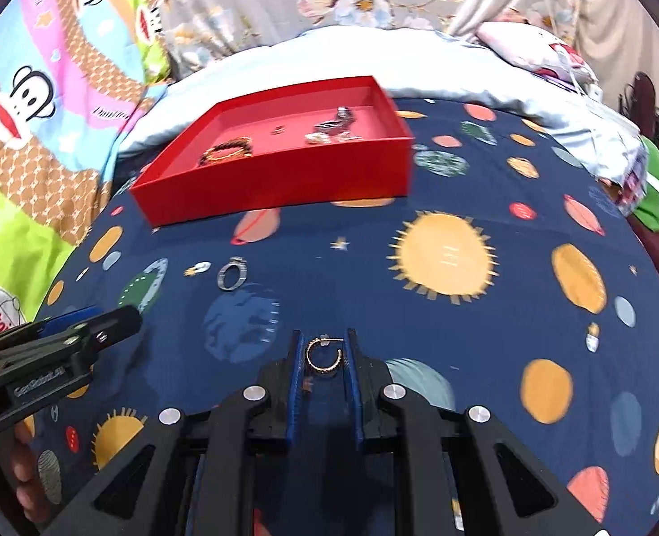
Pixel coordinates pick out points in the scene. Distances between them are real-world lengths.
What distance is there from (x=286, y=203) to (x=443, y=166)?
148 mm

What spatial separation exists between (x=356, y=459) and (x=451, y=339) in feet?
0.252

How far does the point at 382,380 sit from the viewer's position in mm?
85

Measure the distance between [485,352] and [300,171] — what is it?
16.6cm

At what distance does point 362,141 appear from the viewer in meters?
0.171

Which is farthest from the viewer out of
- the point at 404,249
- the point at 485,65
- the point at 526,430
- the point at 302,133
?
the point at 485,65

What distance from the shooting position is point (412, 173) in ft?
0.741

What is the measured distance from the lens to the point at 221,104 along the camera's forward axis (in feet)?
1.148

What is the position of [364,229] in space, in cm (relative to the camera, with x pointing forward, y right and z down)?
(19.0, 2.5, -2.7)

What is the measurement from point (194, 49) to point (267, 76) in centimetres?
78.8

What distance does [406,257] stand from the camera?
17.1cm

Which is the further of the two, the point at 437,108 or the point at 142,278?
the point at 437,108

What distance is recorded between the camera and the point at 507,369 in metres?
0.115

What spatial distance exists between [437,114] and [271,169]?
262mm

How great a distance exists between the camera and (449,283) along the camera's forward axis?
0.153 m

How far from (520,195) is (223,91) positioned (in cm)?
53.9

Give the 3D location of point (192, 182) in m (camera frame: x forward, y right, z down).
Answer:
(0.196, -0.109, -0.069)

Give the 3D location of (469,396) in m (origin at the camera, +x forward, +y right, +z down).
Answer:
(0.112, 0.068, 0.061)

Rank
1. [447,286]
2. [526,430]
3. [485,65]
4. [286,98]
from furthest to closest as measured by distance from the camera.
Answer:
[485,65]
[286,98]
[447,286]
[526,430]

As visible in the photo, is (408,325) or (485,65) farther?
(485,65)

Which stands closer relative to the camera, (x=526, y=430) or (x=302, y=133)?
(x=526, y=430)

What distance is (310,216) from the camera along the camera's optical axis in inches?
8.16

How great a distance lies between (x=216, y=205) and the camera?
0.216 m
